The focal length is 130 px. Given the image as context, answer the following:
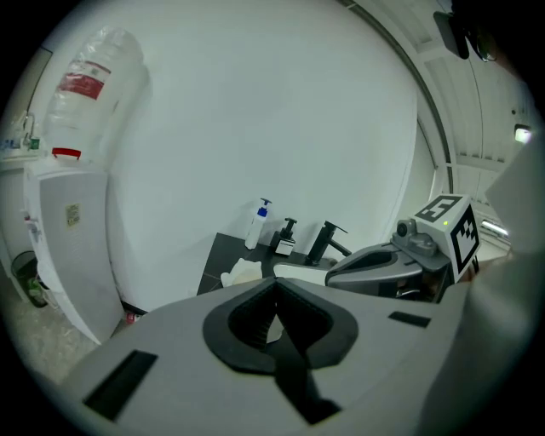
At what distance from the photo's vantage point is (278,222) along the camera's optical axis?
0.498 meters

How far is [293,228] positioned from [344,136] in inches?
18.18

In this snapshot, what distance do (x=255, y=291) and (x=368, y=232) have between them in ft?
2.691

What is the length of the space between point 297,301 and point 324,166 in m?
0.516

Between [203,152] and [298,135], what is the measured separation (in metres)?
0.336

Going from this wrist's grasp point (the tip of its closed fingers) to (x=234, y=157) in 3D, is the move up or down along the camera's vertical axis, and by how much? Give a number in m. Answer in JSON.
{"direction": "up", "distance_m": 0.247}

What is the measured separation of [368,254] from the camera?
155 mm

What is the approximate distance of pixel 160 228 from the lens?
0.388m

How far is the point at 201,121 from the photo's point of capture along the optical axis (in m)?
0.334

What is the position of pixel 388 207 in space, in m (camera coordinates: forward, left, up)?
(0.661, -0.745, 0.056)

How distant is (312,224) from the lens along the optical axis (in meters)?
0.536

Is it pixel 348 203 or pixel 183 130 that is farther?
pixel 348 203

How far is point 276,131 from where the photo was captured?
15.86 inches

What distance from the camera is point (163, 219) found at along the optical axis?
0.384 metres

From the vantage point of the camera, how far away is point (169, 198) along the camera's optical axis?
0.374 m

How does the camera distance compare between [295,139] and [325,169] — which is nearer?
[295,139]

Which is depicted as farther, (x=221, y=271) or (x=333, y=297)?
(x=221, y=271)

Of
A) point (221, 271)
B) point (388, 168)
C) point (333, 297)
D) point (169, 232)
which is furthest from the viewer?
point (388, 168)

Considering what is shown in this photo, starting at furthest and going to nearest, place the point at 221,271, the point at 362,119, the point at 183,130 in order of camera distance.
the point at 362,119
the point at 183,130
the point at 221,271

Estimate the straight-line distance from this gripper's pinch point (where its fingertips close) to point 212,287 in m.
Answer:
0.179

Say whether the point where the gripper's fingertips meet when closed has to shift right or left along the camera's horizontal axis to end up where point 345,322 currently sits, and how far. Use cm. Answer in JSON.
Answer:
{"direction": "right", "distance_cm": 2.4}

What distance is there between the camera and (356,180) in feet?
1.768

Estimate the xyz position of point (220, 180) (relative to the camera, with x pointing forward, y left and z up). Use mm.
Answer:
(404, 175, 120)

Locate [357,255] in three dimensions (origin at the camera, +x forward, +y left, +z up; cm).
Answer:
(16.9, -12.7, -5.9)

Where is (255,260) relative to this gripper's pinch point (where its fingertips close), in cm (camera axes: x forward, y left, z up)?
(25.9, 6.0, -7.8)

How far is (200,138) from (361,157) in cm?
68.1

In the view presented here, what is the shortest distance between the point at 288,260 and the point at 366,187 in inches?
21.08
